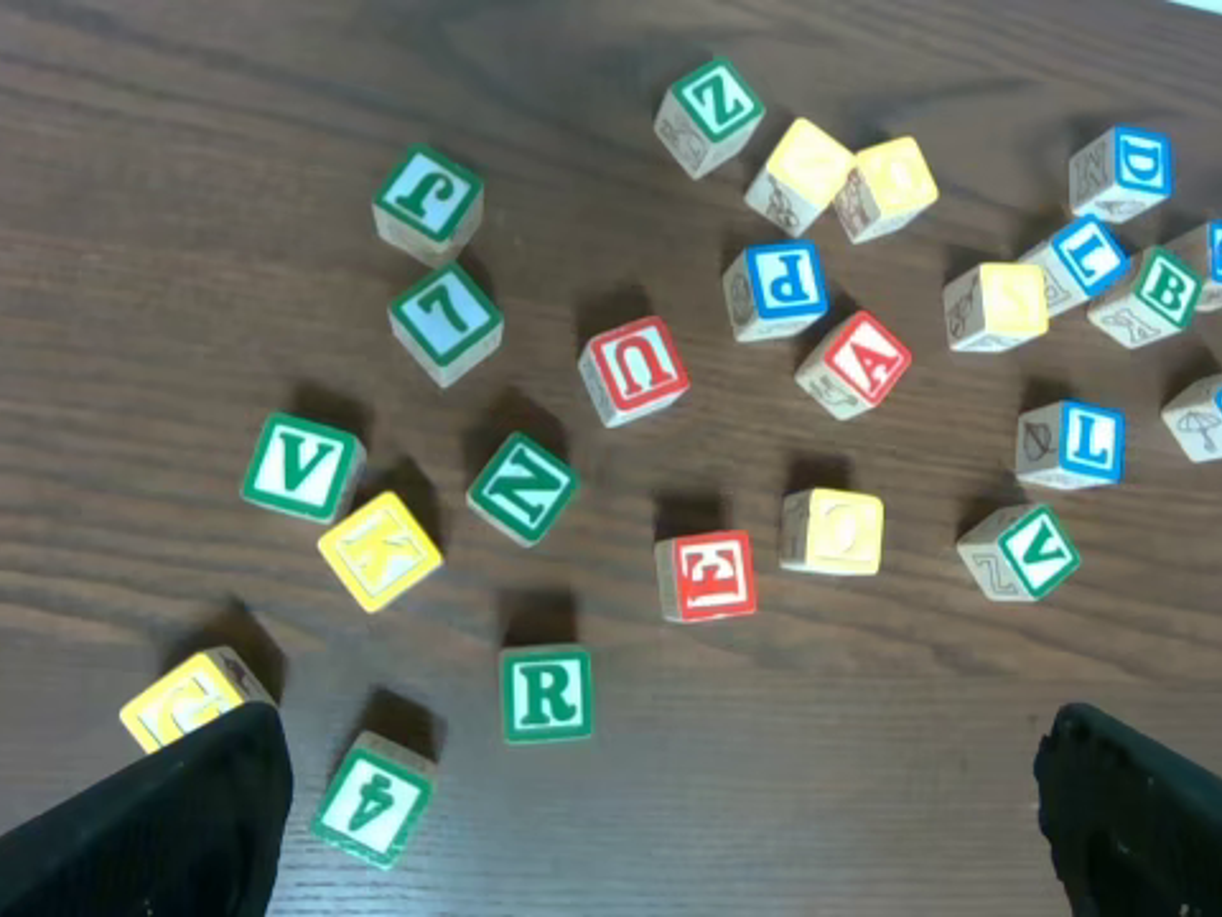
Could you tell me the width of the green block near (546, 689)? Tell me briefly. Just about 3.0 cm.
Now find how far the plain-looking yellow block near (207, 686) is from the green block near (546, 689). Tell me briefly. About 10.6 cm, straight-line.
